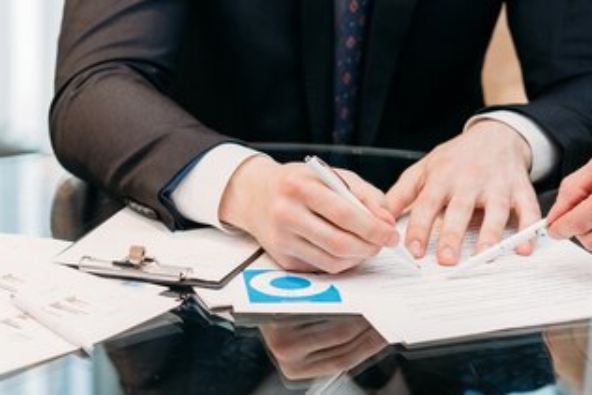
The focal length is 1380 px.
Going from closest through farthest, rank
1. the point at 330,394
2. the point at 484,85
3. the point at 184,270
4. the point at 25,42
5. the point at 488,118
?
1. the point at 330,394
2. the point at 184,270
3. the point at 488,118
4. the point at 484,85
5. the point at 25,42

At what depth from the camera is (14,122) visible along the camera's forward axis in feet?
14.0

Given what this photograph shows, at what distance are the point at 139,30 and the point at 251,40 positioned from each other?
0.73ft

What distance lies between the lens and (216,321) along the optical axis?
130 cm

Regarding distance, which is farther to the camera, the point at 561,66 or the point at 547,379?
the point at 561,66

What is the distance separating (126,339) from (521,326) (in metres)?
0.37

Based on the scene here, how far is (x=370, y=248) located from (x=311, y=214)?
67 mm

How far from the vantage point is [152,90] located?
1757 millimetres

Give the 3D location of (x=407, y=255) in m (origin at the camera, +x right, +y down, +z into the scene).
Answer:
(0.12, 0.06, 1.47)

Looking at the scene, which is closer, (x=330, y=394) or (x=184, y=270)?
(x=330, y=394)

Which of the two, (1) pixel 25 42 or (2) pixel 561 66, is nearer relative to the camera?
(2) pixel 561 66

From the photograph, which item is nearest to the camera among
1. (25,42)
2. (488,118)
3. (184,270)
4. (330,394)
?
(330,394)

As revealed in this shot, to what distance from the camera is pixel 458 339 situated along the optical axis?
1.26m

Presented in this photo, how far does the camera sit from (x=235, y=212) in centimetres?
152

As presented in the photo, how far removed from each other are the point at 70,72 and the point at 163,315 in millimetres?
618

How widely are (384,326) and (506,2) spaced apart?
1013 millimetres

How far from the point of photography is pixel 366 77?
2.06m

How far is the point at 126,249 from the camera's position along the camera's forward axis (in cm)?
148

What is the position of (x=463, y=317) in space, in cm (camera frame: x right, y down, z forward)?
(16, 11, 130)

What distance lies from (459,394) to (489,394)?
0.03 metres

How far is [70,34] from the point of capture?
6.21 ft

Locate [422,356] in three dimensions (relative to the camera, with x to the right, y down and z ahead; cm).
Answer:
(11, 14, 122)

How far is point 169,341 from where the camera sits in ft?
4.12
